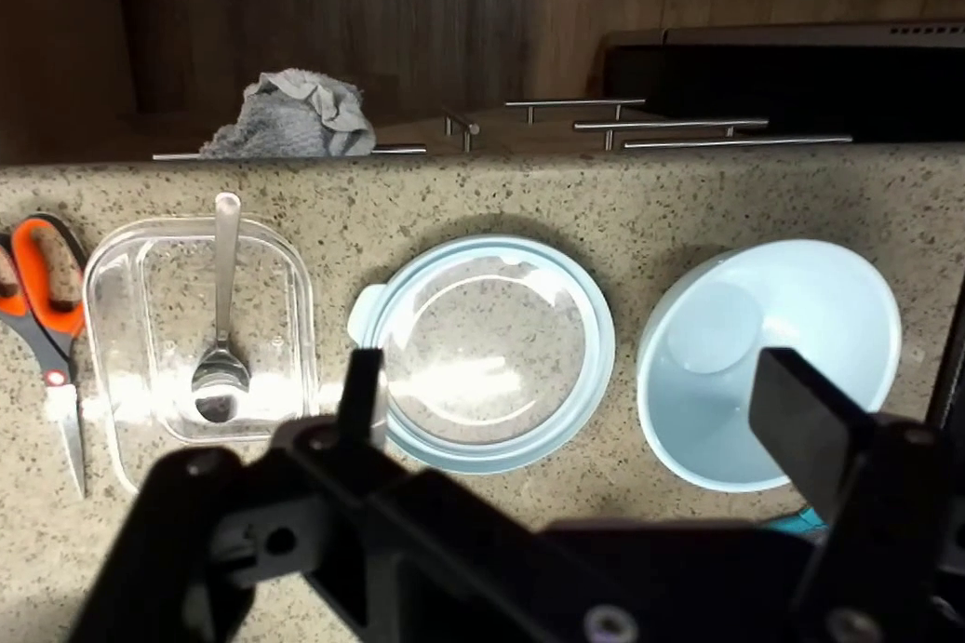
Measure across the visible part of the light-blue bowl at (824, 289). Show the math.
Real size: about 18.2 cm
Edges: (651, 447), (875, 267)
Size in the image = sqrt((875 - 651)^2 + (447 - 267)^2) = 287 px
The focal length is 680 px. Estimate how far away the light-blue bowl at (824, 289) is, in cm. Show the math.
Distance = focal length * real size / size in the image = 680 * 18.2 / 287 = 43.1 cm
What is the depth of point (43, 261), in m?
0.428
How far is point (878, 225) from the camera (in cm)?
51.6
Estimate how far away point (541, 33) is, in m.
1.243
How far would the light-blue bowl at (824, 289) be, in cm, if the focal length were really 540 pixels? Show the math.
Distance = focal length * real size / size in the image = 540 * 18.2 / 287 = 34.2 cm
